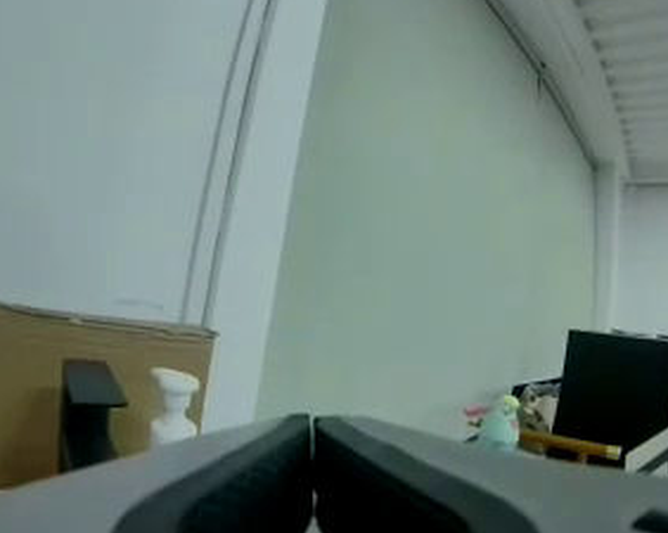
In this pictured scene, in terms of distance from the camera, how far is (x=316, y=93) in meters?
0.810

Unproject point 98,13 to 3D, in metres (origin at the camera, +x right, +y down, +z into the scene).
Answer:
(-0.302, -0.327, 0.341)

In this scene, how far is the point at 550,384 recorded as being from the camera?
2.032 m

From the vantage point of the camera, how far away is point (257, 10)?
19.25 inches

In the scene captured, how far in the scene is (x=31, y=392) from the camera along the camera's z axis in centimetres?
30.3

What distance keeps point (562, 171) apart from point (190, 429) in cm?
288.0

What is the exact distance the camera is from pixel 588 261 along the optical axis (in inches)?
122.65

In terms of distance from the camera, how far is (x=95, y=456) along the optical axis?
24.2 cm

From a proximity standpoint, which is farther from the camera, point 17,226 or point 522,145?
point 522,145

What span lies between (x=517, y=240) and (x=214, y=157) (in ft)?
5.474

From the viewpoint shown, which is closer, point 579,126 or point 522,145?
point 522,145

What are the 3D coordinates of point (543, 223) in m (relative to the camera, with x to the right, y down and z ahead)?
(1.293, -0.250, 2.028)

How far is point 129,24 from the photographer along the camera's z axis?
1.215ft

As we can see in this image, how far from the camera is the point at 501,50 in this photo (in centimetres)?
161.2

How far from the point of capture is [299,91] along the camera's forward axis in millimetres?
527

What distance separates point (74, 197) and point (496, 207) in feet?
5.158

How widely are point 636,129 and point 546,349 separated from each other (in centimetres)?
286.0

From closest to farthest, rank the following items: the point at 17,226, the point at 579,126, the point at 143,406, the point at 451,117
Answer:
1. the point at 17,226
2. the point at 143,406
3. the point at 451,117
4. the point at 579,126

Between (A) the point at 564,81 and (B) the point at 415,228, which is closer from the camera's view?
(B) the point at 415,228

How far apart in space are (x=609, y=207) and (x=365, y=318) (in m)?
3.743

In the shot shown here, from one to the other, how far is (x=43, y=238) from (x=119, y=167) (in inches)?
4.93

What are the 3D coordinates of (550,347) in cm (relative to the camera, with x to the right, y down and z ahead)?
(151.7, 57.5, 228.9)

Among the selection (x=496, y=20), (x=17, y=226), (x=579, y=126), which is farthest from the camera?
(x=579, y=126)
